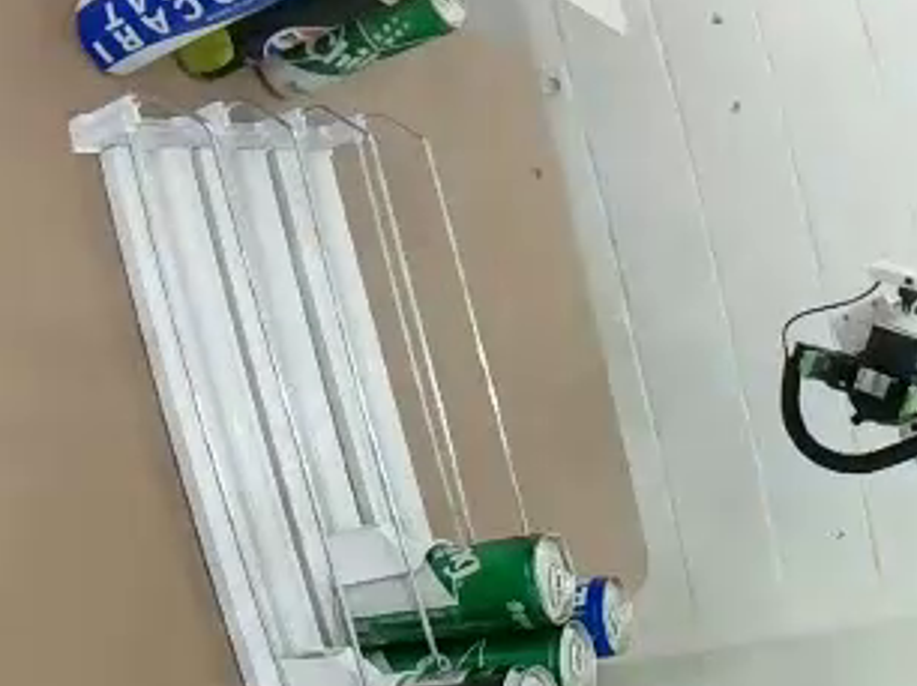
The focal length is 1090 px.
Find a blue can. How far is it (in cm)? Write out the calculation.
Position in the image: (603, 609)
Endpoints: (603, 576), (603, 657)
Span in pixels = 657 − 576 = 81 px
Real span ≈ 4.9 cm
Depth = focal length × real span / span in pixels = 1090 × 4.9 / 81 = 65.9 cm
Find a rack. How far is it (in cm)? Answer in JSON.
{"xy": [250, 208], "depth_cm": 59.1}
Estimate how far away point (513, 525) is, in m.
0.879
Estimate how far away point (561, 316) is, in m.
1.041
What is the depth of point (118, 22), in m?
0.474
